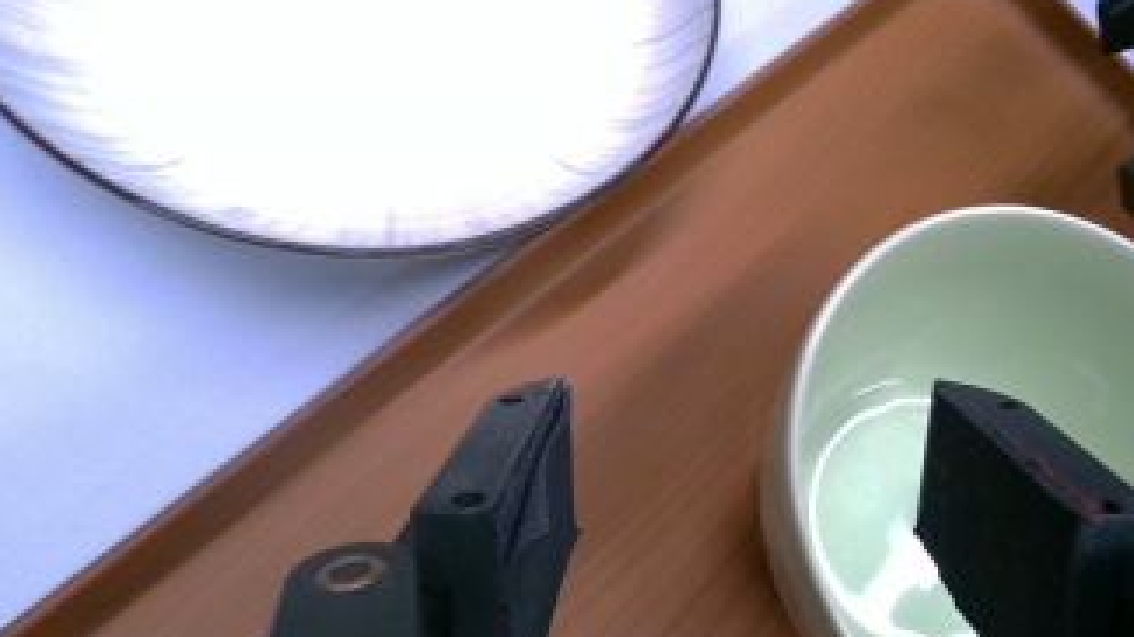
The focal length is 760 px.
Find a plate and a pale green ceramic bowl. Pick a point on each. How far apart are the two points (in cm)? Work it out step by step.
Plate: pixel (372, 117), depth ≈ 19.6 cm
Pale green ceramic bowl: pixel (1006, 299), depth ≈ 18.2 cm
Offset in the image plane ≈ 16.5 cm
Depth offset = 19.6 - 18.2 = 1.4 cm
Total distance = √(offset in the image plane² + depth offset²) = √(16.5² + 1.4²) = 16.6 cm
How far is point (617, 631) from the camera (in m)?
0.176
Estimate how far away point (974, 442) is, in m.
0.091
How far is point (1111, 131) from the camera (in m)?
0.269
